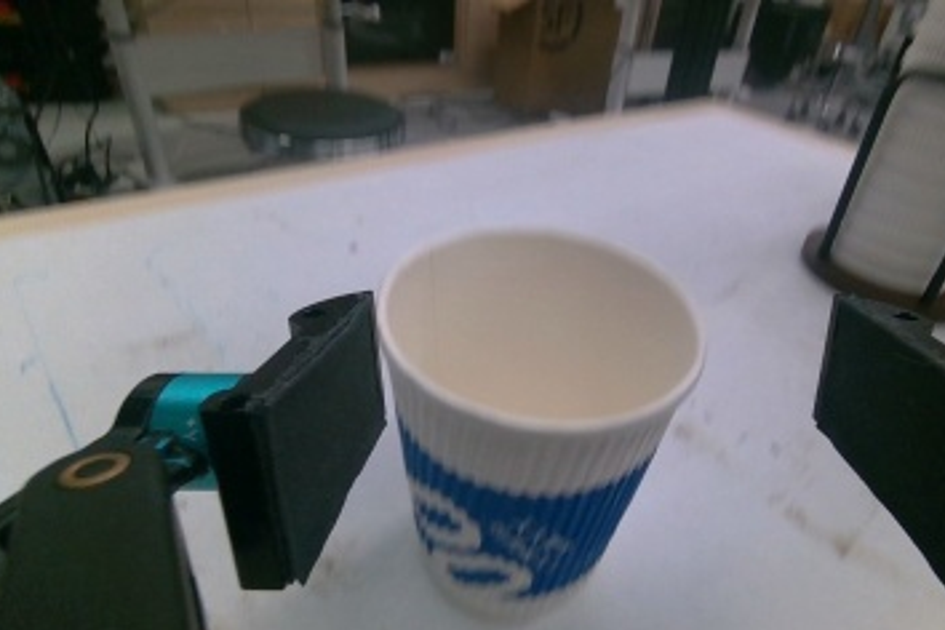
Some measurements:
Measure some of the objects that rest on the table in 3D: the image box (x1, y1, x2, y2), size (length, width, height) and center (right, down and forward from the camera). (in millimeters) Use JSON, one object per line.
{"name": "blue and white paper cup", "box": [376, 230, 702, 617], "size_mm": [74, 74, 91], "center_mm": [15, 37, 163]}

